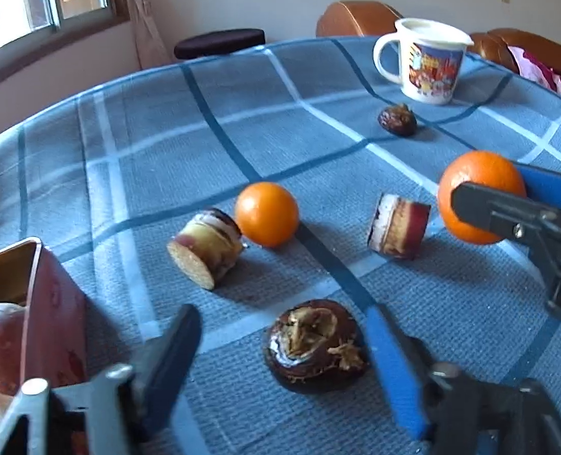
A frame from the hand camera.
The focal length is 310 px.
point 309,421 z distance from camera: 111 mm
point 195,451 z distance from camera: 101 mm
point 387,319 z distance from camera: 96 mm
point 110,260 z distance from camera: 178 mm
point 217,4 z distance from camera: 1857 mm
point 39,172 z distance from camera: 237 mm
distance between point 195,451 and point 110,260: 128 mm
